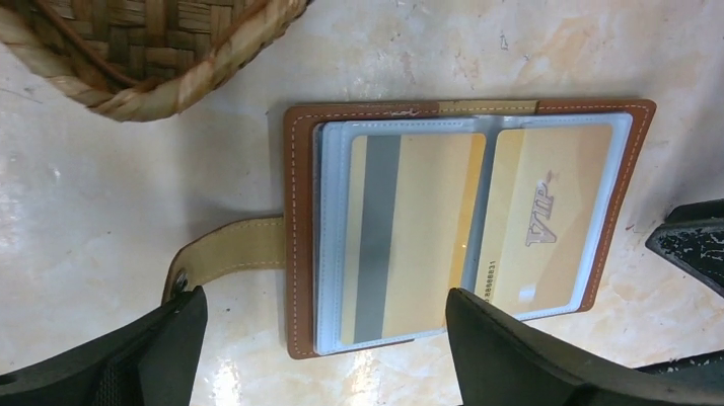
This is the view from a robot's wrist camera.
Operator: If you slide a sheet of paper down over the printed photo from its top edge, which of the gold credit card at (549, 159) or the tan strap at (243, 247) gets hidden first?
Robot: The gold credit card
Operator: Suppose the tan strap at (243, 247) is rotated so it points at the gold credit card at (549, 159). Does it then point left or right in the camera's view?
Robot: Right
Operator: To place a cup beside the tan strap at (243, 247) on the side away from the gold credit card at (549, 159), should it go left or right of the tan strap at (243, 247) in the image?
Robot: Left
